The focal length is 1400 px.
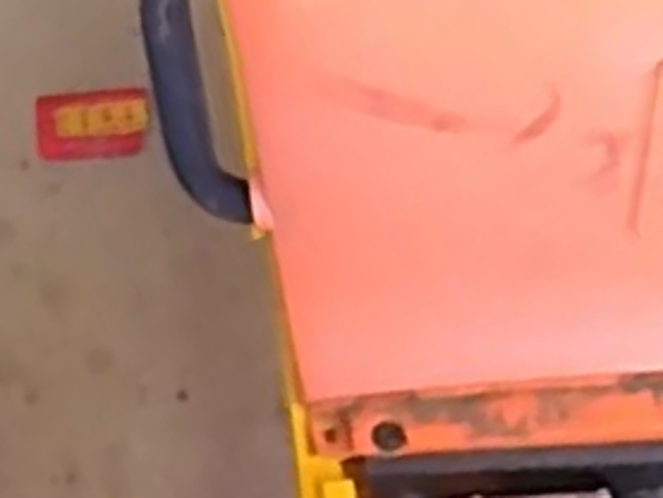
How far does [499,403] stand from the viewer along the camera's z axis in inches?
23.27

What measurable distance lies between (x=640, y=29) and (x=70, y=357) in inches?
18.52

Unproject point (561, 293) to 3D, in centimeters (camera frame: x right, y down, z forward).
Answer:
(8.6, 1.7, 56.6)

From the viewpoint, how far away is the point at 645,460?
602 millimetres

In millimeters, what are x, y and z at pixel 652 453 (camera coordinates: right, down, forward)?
(126, 82, 600)

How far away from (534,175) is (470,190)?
0.02 meters

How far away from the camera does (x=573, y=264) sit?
0.56 meters

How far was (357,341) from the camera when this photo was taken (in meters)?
0.58

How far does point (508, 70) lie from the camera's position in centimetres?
47.7

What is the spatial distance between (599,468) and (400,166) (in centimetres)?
17.0

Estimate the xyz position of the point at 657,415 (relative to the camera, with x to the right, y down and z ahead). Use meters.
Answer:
(0.126, 0.066, 0.591)

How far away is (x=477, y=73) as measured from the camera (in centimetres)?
48.0

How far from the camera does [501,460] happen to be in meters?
0.60

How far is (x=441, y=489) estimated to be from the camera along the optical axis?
611 mm

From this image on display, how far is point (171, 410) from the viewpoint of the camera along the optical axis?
834 mm
